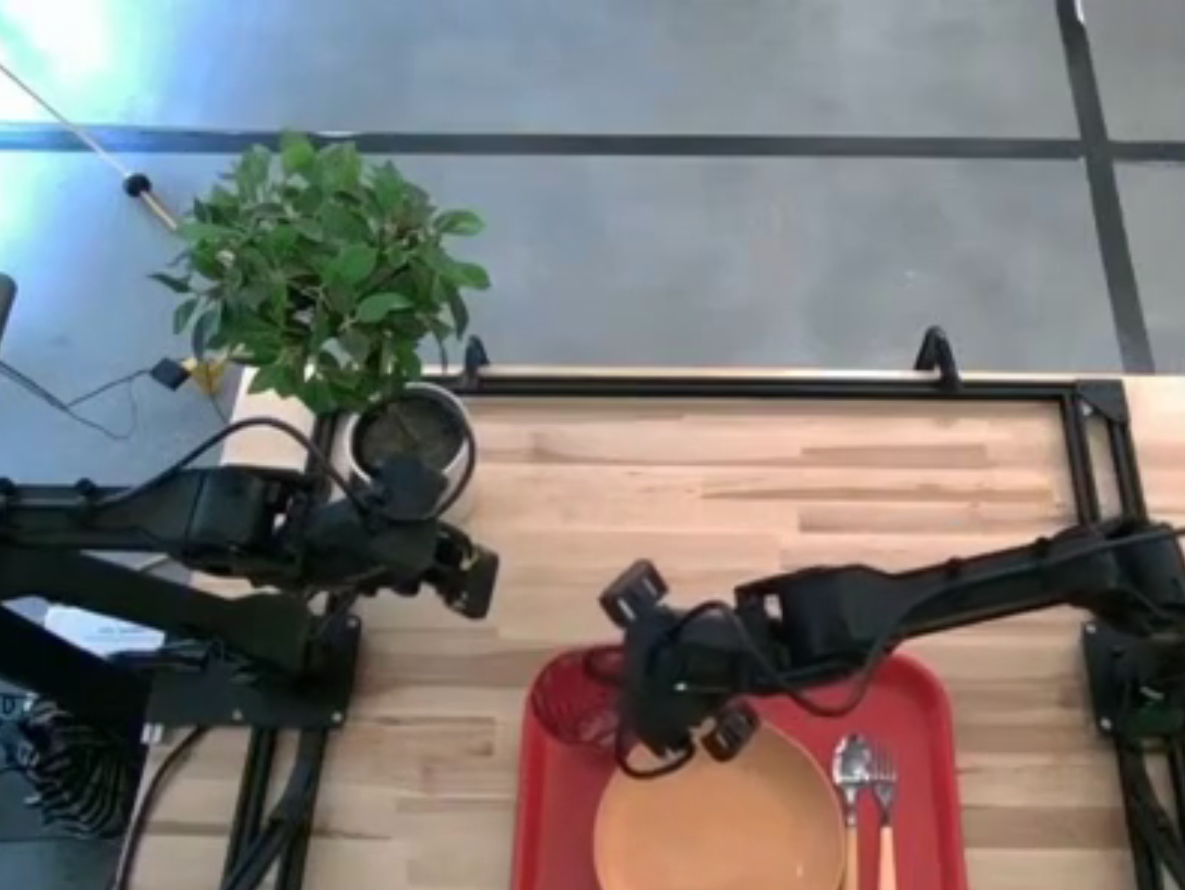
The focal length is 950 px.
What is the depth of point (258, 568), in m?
0.670
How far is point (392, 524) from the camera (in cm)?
68.3
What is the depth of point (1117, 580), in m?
0.645
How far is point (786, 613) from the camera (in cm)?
67.4
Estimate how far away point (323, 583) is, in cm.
72.8
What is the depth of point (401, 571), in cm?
78.3
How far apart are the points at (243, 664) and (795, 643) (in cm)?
55.7
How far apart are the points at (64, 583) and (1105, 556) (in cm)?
81.8
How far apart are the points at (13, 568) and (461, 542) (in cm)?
35.2
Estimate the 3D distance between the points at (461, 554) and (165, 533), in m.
0.211
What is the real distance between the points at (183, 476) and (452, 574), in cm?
20.7
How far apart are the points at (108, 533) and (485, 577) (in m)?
0.266
